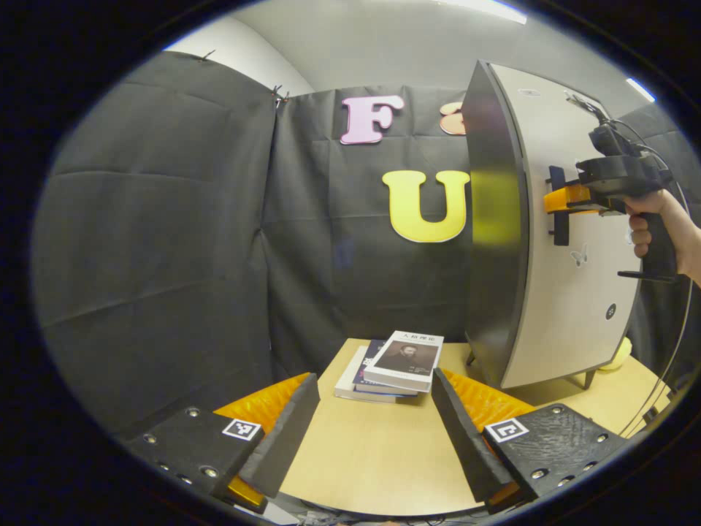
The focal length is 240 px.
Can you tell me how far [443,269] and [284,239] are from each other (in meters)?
0.67

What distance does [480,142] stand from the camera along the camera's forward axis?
0.49 metres

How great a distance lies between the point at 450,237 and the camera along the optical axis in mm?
830

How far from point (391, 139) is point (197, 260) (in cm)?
96.0

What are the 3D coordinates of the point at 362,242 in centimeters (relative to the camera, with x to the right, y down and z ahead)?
(4.7, -9.4, 92.3)

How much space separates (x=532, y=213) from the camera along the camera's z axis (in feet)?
1.01

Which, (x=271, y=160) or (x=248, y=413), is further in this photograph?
(x=271, y=160)

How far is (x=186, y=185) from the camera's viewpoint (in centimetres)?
63.4

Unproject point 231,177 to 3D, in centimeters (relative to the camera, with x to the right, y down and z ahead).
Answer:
(-49.4, -39.5, 80.7)

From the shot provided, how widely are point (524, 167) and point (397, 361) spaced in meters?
0.62

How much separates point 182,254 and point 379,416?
0.82 meters

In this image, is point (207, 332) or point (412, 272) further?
point (412, 272)

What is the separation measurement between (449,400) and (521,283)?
1.202 feet

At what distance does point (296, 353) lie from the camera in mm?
1026

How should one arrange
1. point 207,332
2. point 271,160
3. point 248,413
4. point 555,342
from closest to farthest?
1. point 248,413
2. point 555,342
3. point 207,332
4. point 271,160

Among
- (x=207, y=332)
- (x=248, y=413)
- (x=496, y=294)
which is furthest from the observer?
(x=207, y=332)

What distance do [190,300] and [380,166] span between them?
0.94 metres

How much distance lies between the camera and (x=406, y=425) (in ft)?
1.47

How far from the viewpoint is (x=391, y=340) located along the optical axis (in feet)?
2.37

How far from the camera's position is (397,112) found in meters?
0.89

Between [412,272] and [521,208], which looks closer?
[521,208]

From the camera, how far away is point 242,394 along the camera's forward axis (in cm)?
74.0

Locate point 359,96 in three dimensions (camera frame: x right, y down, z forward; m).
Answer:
(0.016, -0.987, 0.925)
